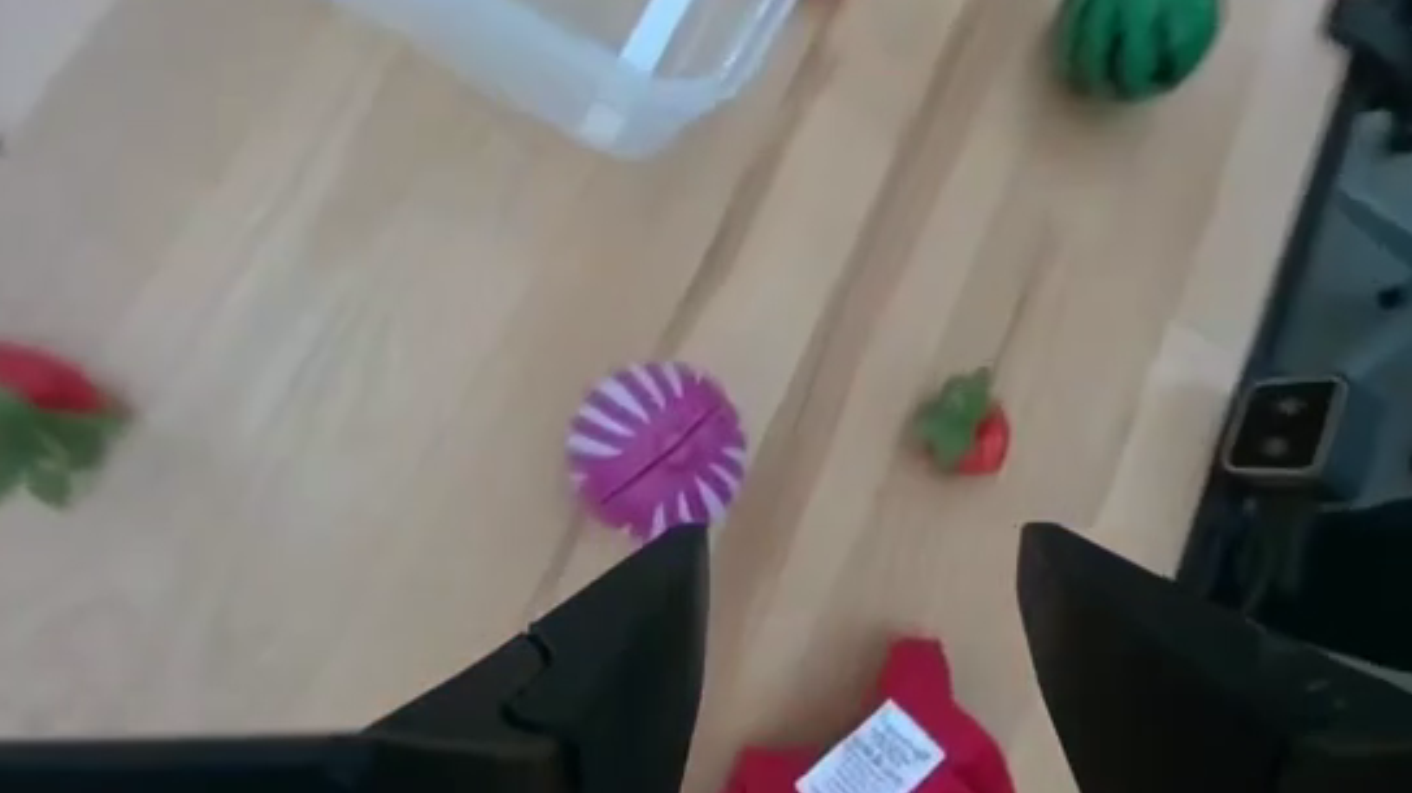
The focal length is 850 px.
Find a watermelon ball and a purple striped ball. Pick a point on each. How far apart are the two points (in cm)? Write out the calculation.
Watermelon ball: pixel (1137, 9), depth ≈ 30.5 cm
Purple striped ball: pixel (656, 445), depth ≈ 25.2 cm
Gap in the image plane ≈ 23.0 cm
Depth gap = 30.5 − 25.2 = 5.3 cm
Total distance = √(gap in the image plane² + depth gap²) = √(23.0² + 5.3²) = 23.6 cm
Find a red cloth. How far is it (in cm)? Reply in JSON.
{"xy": [864, 778], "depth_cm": 25.9}
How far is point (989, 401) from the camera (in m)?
0.294
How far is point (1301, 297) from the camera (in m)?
0.387
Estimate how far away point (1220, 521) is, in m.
0.356
